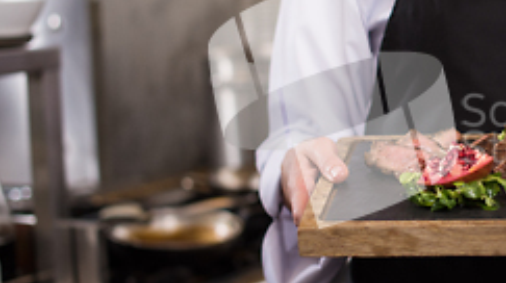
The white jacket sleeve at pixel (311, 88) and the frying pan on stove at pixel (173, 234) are 1.0 metres apart.
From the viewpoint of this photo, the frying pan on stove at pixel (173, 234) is 2.6 metres away.
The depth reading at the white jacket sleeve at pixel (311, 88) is 1.7 metres.
